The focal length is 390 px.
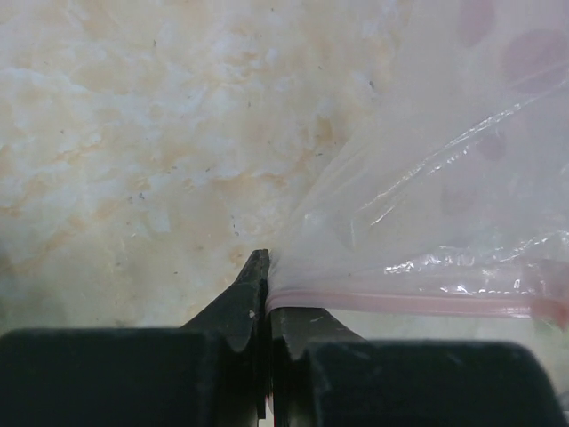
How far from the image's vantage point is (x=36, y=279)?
0.221 m

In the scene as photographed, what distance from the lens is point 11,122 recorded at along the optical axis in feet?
0.726

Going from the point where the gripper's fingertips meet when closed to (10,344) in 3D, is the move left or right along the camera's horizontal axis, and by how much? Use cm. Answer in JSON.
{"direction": "left", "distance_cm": 1.7}

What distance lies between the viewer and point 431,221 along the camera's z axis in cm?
31.2

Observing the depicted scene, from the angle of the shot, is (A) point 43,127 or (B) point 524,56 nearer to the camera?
(A) point 43,127

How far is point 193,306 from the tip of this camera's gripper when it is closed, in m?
0.122

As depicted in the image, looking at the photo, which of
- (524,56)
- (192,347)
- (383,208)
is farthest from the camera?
(524,56)

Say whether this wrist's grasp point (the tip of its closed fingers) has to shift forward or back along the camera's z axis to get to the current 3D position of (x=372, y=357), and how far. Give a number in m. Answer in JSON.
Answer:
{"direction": "back", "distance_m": 0.117}

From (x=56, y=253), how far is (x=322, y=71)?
221 millimetres

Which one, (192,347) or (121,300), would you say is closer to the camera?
(192,347)

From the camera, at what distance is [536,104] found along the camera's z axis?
0.349 metres

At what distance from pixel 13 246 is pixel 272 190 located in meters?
0.165

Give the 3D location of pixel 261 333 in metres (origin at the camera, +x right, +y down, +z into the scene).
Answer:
(-0.005, 0.023, 0.075)

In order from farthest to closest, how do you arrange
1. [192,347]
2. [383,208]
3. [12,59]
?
[383,208]
[12,59]
[192,347]

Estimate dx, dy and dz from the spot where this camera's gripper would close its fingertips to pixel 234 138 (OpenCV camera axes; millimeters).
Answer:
(-28, -71, 116)

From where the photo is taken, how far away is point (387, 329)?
11.66 inches

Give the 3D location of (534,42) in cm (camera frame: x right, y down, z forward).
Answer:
(22.6, -15.5, 35.3)

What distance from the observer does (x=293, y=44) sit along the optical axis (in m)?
0.283

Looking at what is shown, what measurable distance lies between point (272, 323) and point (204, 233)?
7.10 inches

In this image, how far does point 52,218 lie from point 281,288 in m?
0.187

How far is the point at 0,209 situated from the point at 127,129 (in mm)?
88

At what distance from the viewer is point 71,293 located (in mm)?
227

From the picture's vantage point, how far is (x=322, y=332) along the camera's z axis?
0.257 feet

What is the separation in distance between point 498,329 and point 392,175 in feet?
0.536

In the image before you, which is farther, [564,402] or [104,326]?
[564,402]

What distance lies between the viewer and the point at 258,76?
273mm

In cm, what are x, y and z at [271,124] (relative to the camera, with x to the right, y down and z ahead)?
(-1.0, -6.4, 27.4)
